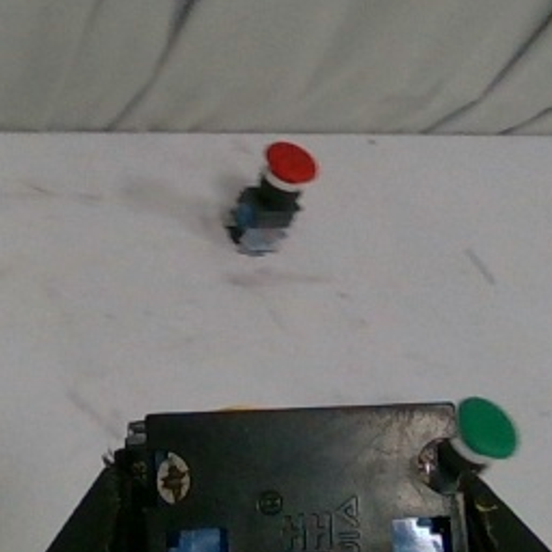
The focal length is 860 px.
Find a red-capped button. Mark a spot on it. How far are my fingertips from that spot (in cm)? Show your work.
Where the fingertips would meet: at (279, 467), depth ≈ 10.2 cm
Red-capped button: at (292, 164), depth ≈ 56.1 cm
Ahead = object depth - fingertip depth = 56.1 - 10.2 = 45.9 cm
Right of the fingertips ≈ 4.9 cm
Down from the fingertips ≈ -10.0 cm
Distance = √(ahead² + right² + down²) = √(45.9² + 4.9² + (-10.0)²) = 47.2 cm
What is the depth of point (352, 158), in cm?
72.8
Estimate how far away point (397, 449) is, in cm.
8.9
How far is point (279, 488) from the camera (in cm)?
8.7
